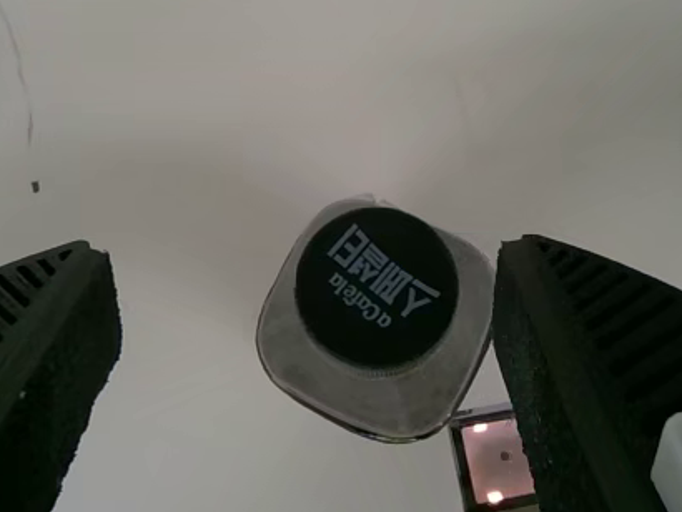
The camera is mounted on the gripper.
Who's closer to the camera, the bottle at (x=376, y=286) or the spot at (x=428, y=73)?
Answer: The bottle at (x=376, y=286) is in front.
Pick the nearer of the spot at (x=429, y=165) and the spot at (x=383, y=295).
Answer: The spot at (x=383, y=295) sits closer.
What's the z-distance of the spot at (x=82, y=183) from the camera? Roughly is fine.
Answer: 34 cm.
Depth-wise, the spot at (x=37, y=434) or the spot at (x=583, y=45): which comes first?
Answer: The spot at (x=37, y=434) is in front.
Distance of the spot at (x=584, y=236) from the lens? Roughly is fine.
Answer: Roughly 32 cm.
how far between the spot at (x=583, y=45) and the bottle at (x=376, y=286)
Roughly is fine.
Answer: I'd say 26 cm.
